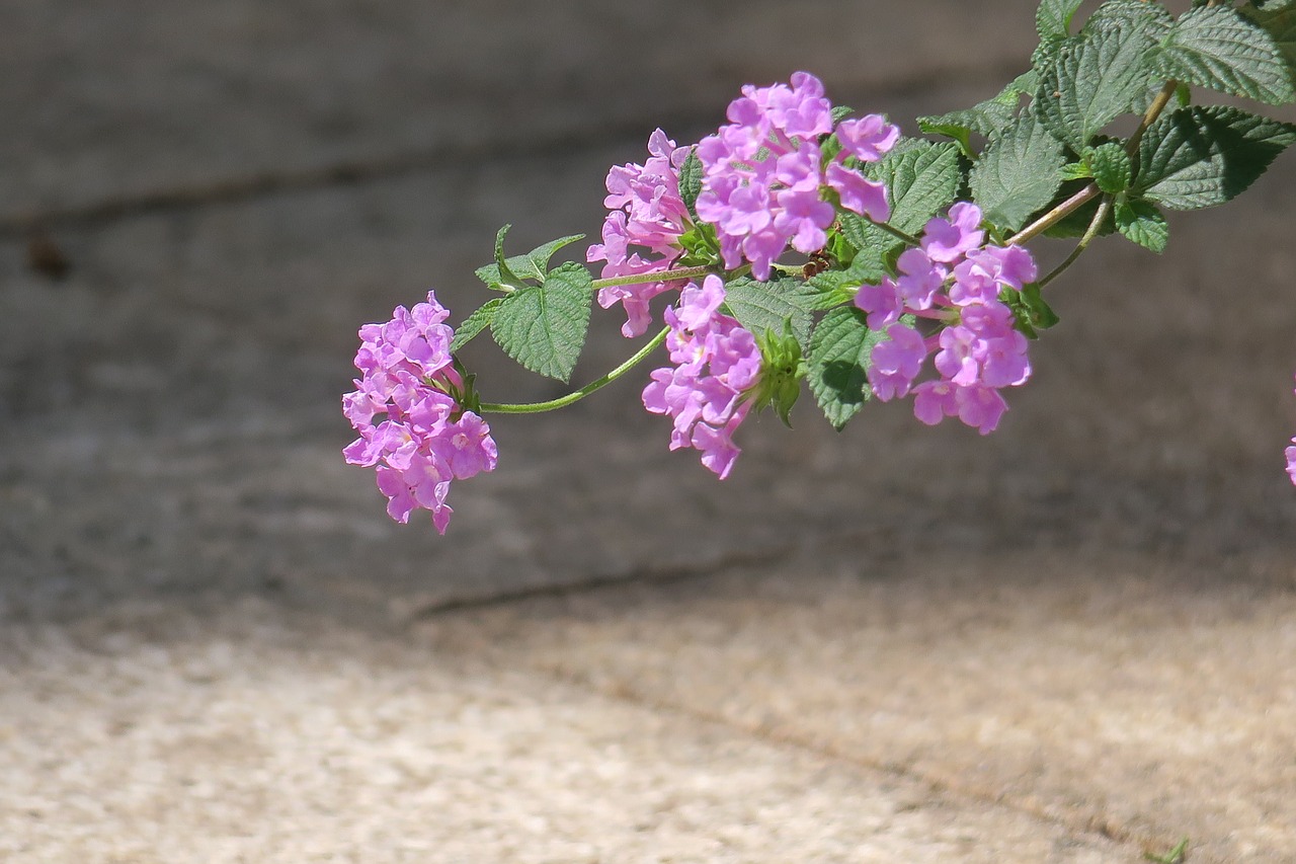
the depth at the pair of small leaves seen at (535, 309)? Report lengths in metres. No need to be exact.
about 0.28 metres
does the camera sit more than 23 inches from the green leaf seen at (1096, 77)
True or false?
false
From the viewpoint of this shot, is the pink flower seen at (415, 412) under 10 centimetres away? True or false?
false
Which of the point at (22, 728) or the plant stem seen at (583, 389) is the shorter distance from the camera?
the plant stem seen at (583, 389)
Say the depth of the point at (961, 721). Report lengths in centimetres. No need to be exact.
about 40 centimetres
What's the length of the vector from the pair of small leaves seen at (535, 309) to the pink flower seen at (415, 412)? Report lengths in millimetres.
about 22 millimetres
